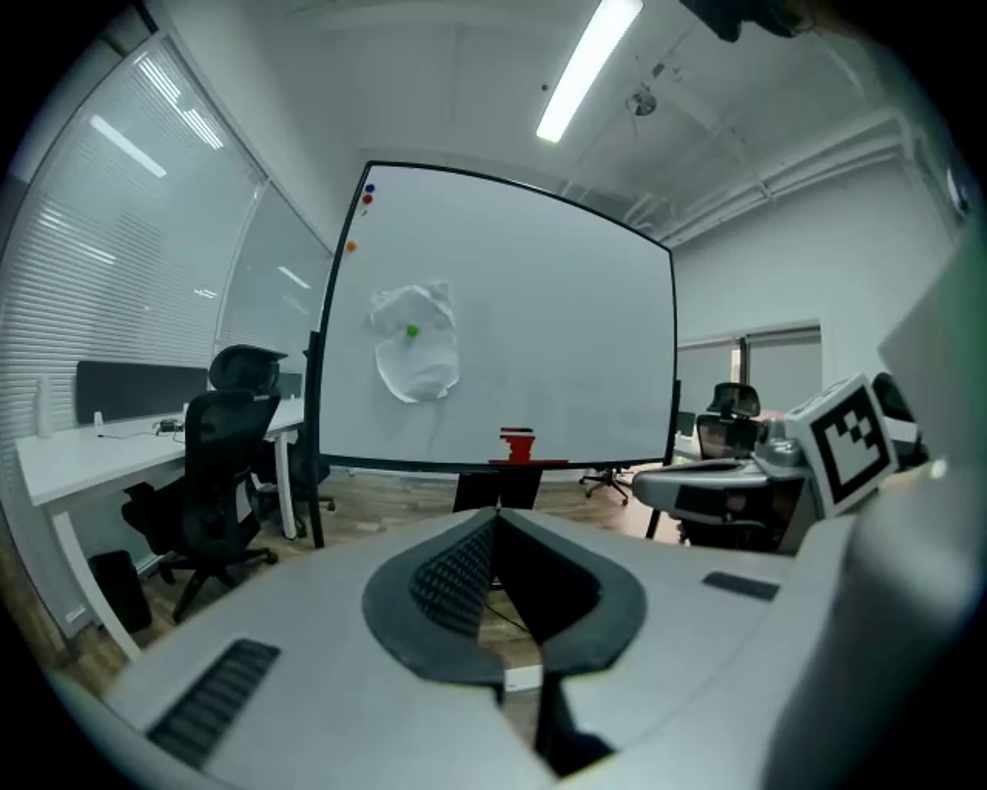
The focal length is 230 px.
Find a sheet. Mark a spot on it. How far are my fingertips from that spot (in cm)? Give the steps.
Where the fingertips would meet: at (508, 502), depth ≈ 11.0 cm
Sheet: at (415, 343), depth ≈ 56.5 cm
Ahead = object depth − fingertip depth = 56.5 − 11.0 = 45.5 cm
Right of the fingertips ≈ -20.3 cm
Down from the fingertips ≈ -18.5 cm
Total distance = √(ahead² + right² + down²) = √(45.5² + (-20.3)² + (-18.5)²) = 53.1 cm
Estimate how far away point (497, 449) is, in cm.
62.5
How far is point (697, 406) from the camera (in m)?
2.070
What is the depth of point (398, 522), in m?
1.576
